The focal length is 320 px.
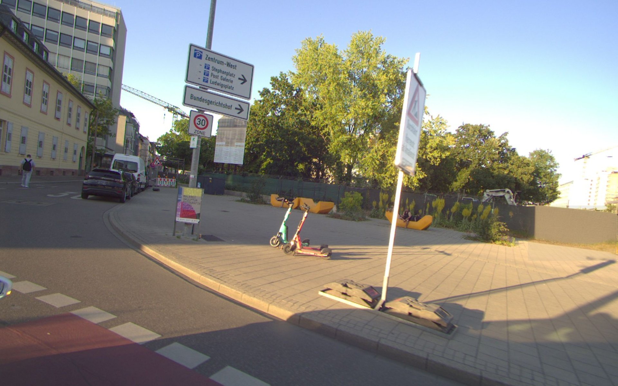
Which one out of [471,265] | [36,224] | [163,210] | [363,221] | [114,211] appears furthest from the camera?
[363,221]

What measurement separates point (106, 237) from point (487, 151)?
8496 cm

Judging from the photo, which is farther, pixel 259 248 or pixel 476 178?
pixel 476 178

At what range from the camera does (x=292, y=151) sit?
42796 millimetres

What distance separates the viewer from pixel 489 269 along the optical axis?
953 cm

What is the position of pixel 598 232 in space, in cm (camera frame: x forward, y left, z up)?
(1903, -1724, -176)

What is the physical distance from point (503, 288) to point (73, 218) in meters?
11.3

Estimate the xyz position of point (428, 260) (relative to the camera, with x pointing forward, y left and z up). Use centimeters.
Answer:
(960, -357, -170)

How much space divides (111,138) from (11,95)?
130 feet

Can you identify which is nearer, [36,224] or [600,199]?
[36,224]

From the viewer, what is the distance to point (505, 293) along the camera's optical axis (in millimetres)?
6527

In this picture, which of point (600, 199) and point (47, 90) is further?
point (600, 199)

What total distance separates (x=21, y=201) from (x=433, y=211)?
24889 mm

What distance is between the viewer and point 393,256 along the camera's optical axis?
9430 mm

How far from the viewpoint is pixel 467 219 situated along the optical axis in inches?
870

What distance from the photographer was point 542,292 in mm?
7129

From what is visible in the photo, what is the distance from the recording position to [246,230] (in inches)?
425

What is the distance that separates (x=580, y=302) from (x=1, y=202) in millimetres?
15835

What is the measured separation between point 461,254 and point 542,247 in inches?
353

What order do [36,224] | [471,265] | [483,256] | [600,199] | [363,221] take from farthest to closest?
[600,199]
[363,221]
[483,256]
[471,265]
[36,224]

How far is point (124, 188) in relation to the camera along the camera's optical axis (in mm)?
14660

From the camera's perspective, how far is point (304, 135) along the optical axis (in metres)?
42.2

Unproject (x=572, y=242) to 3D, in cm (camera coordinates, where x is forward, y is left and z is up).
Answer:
(1965, -1623, -242)
